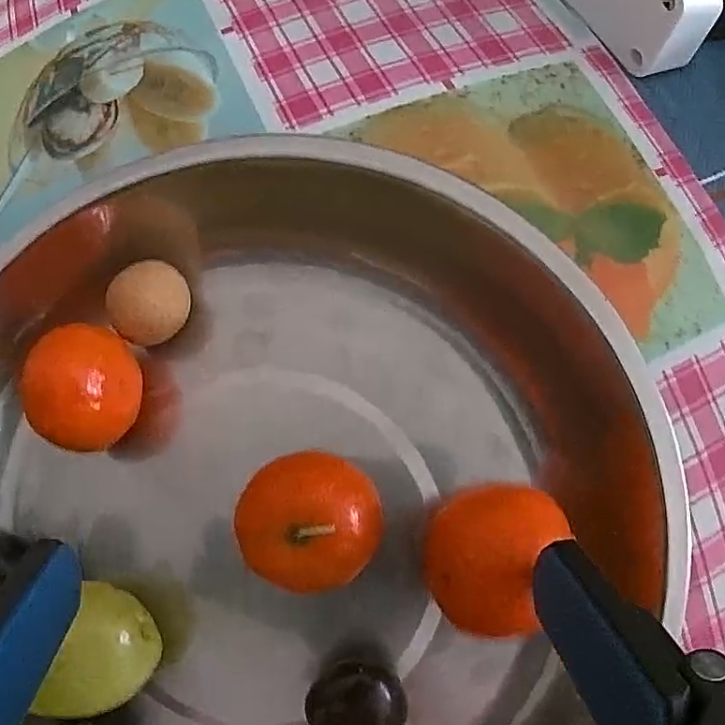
<question>If the cherry at (x=355, y=698) were pushed sideways until it fit snugly against the brown round fruit at (x=147, y=302), which way would it travel in the photo, left or right?
1: left 2: right</question>
<answer>1</answer>
<question>For a person standing opposite the camera and facing it, which side of the cherry at (x=355, y=698) is the brown round fruit at (x=147, y=302) on from their point of view, right or left?
1: right 2: left</question>
<answer>1</answer>
<question>To push the green fruit at (x=110, y=646) off the farther of the photo's left and right edges, which side of it do I poke, left or right?
1: left 2: right</question>
<answer>1</answer>
<question>For someone looking through this camera's viewfinder, is the green fruit at (x=110, y=646) on their left or right?
1: right 2: left</question>
<answer>2</answer>
